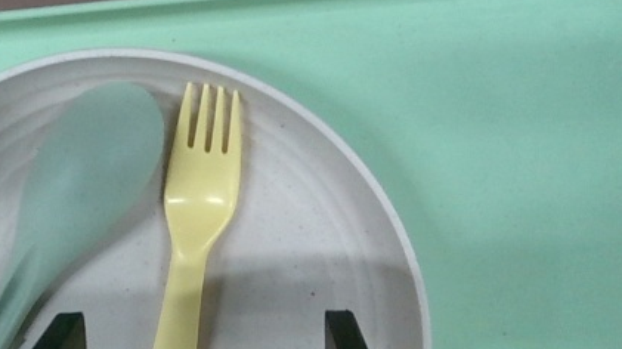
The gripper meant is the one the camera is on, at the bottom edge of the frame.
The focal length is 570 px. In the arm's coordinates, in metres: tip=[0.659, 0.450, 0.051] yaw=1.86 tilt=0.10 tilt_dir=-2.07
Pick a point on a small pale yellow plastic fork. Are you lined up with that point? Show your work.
Small pale yellow plastic fork: pixel (186, 256)
Where the gripper would land: (220, 286)
Error right in the picture ≈ -0.010 m
Error up in the picture ≈ 0.013 m
Picture right, in the arm's axes = (cos(yaw), sin(yaw)) = (cos(1.86), sin(1.86)) = (-0.285, 0.958)
Picture up, in the arm's axes = (-sin(yaw), cos(yaw)) = (-0.958, -0.285)
Move = error right × picture right + error up × picture up = -0.010 × (-0.285, 0.958) + 0.013 × (-0.958, -0.285) = (-0.010, -0.013) m
Goal = tip + move = (0.659, 0.450) + (-0.010, -0.013) = (0.649, 0.437) m
Length of the move = √((-0.010)² + (-0.013)²) = 0.016 m
Lined up (within 0.02 m)? 0.016 < 0.02, so yes
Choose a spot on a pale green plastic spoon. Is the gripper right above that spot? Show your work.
Pale green plastic spoon: pixel (68, 210)
Where the gripper would land: (220, 286)
Error right in the picture ≈ -0.047 m
Error up in the picture ≈ 0.031 m
Picture right, in the arm's axes = (cos(yaw), sin(yaw)) = (cos(1.86), sin(1.86)) = (-0.285, 0.958)
Picture up, in the arm's axes = (-sin(yaw), cos(yaw)) = (-0.958, -0.285)
Move = error right × picture right + error up × picture up = -0.047 × (-0.285, 0.958) + 0.031 × (-0.958, -0.285) = (-0.016, -0.054) m
Goal = tip + move = (0.659, 0.450) + (-0.016, -0.054) = (0.643, 0.396) m
Length of the move = √((-0.016)² + (-0.054)²) = 0.056 m
Lined up (within 0.02 m)? 0.056 ≥ 0.02, so no
